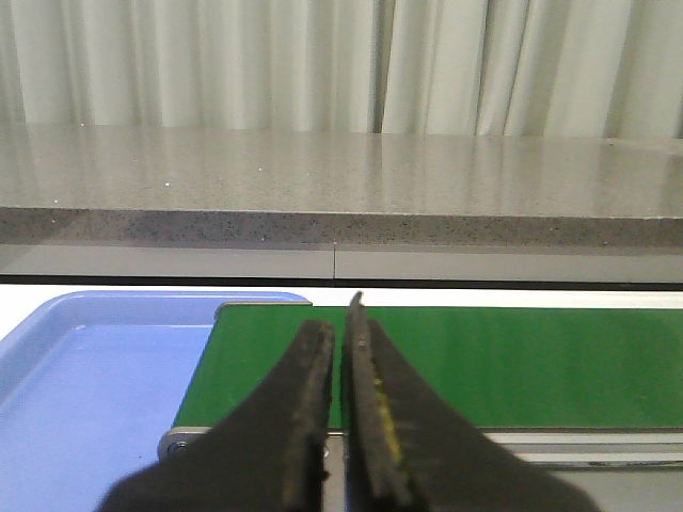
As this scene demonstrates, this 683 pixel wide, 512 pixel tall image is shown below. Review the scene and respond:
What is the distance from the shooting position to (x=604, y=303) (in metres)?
0.602

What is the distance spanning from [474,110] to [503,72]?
0.096 metres

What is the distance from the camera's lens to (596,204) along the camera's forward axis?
0.655 m

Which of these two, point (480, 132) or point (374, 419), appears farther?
point (480, 132)

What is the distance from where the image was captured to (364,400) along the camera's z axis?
0.266ft

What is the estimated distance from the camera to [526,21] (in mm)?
1086

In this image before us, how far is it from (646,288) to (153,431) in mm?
577

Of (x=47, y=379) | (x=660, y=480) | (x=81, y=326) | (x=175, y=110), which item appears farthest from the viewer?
(x=175, y=110)

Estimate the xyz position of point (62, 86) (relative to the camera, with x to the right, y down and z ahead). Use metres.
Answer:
(-0.584, -0.303, 1.101)

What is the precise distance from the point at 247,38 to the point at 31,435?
0.887 metres

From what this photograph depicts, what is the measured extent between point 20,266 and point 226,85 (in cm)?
62.2

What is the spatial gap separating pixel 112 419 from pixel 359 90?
88.5 centimetres

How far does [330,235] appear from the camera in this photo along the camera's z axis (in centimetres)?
60.8

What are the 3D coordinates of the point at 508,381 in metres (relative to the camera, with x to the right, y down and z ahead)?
(0.109, 0.098, 0.344)

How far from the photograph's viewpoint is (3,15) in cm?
103.5

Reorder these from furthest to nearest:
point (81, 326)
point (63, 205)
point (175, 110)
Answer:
point (175, 110) > point (63, 205) > point (81, 326)

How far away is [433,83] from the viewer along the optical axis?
1.136 meters

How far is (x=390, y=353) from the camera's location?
0.094m

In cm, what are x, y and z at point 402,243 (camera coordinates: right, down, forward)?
(7.1, 1.4, 61.5)

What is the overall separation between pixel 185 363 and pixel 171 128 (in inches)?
30.58

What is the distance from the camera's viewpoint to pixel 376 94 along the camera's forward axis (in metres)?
1.153

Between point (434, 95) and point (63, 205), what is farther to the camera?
point (434, 95)

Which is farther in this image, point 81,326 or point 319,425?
point 81,326
